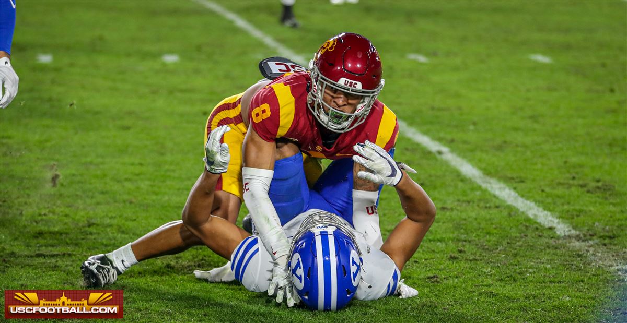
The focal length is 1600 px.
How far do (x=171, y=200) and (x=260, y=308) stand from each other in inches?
163

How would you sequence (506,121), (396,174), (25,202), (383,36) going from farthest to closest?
(383,36) > (506,121) > (25,202) > (396,174)

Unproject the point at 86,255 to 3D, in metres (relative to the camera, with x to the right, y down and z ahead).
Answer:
(-1.40, 0.58, 9.81)

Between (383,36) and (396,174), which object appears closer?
(396,174)

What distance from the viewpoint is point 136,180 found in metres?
13.2

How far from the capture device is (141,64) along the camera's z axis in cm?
2202

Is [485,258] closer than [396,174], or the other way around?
[396,174]

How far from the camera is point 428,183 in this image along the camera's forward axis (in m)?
13.2

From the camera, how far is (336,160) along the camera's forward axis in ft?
31.6

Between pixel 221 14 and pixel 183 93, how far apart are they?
37.6ft

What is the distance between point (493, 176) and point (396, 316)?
5753mm

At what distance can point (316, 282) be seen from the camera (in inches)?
303

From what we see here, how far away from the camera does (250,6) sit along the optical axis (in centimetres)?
3203

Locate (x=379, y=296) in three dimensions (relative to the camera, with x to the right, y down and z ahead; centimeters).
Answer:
(35, 71, 837)

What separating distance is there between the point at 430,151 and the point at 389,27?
13.0 metres

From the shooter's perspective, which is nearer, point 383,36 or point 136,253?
point 136,253

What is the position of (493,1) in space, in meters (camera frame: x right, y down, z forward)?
(3.85, -3.42, 34.19)

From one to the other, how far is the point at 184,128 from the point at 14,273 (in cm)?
739

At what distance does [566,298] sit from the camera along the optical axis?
852 cm

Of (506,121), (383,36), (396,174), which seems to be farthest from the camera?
(383,36)

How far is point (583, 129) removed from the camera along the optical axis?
16.5m

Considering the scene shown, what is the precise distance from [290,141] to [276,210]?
1.30ft

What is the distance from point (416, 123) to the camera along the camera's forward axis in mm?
16984
